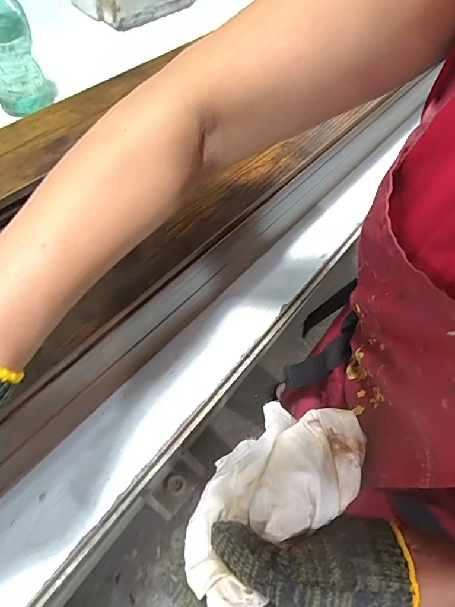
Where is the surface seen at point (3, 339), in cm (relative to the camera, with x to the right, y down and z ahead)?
(-11.1, 1.7, 19.8)

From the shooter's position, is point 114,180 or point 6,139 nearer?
point 114,180

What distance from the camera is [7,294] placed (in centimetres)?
19.9

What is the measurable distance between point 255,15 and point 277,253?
349mm

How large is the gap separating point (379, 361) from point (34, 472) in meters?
0.335

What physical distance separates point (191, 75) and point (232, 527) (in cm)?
29.7

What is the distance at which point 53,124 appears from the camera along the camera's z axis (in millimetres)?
475

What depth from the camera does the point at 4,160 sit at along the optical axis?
0.441 m

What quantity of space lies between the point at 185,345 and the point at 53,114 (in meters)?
0.327

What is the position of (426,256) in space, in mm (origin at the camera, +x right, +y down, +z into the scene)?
(110, -26, 216)

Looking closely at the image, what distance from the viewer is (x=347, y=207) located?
2.009 ft

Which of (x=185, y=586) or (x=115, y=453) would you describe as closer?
(x=185, y=586)

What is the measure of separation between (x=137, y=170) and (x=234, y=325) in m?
0.282

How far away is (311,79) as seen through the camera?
8.55 inches

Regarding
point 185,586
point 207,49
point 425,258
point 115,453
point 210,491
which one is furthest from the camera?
point 115,453

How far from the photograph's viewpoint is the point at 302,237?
0.570 meters

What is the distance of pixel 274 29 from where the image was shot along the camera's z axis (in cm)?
21.1

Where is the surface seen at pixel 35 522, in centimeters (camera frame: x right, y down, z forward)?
(-17.2, 19.6, 36.4)

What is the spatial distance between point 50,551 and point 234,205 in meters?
0.356

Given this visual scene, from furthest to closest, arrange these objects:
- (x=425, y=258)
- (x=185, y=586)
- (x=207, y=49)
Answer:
(x=185, y=586) > (x=207, y=49) > (x=425, y=258)

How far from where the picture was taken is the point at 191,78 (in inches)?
9.49

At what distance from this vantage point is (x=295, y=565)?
0.247m

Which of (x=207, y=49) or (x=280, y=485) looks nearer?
(x=207, y=49)
